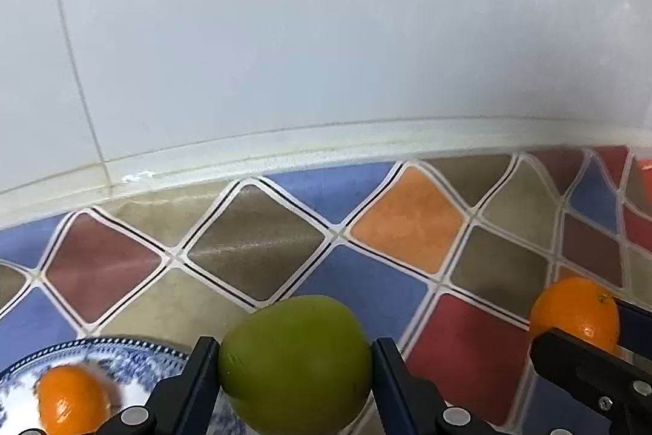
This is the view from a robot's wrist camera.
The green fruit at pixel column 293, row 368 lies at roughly 10 centimeters from the camera.
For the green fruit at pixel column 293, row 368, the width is 5 centimeters.
